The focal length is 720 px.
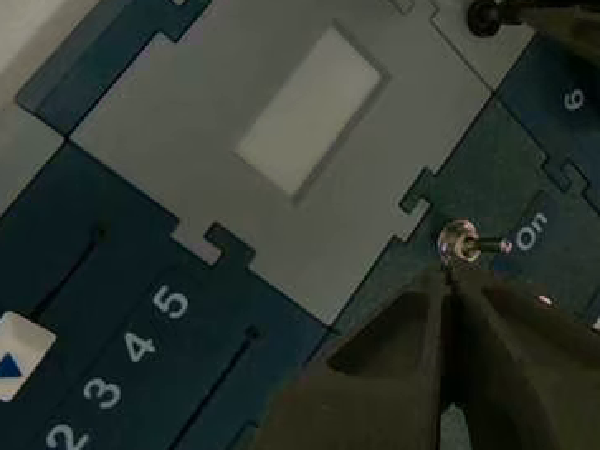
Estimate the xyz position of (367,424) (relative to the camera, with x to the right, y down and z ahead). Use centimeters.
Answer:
(0.7, 2.1, 7.8)

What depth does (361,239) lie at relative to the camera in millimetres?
232

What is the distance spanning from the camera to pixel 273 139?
0.213 m

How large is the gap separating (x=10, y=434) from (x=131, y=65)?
0.100 m

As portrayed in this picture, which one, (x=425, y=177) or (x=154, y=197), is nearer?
(x=154, y=197)

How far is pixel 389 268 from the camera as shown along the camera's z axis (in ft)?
0.784

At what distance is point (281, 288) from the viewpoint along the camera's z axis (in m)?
0.224

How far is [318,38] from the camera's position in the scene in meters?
0.213

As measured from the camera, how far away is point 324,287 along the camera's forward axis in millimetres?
230

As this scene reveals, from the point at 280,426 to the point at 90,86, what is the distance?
0.135 metres

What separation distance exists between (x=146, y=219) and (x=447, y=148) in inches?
3.98

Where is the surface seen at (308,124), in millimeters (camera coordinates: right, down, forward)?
(3, -30, 217)

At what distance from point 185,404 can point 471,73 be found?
13.9cm

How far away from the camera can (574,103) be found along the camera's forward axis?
0.259 metres

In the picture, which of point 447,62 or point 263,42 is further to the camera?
point 447,62

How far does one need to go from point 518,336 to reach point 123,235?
129mm

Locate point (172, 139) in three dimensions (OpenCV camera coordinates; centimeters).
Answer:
(-3.4, -2.4, 20.1)

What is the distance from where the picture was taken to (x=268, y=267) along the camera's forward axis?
0.724ft

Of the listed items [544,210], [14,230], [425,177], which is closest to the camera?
[14,230]

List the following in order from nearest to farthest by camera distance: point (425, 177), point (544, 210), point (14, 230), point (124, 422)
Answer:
point (14, 230)
point (124, 422)
point (425, 177)
point (544, 210)

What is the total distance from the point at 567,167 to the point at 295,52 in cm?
12.0

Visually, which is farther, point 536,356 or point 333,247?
point 333,247

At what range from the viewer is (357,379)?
0.290 ft
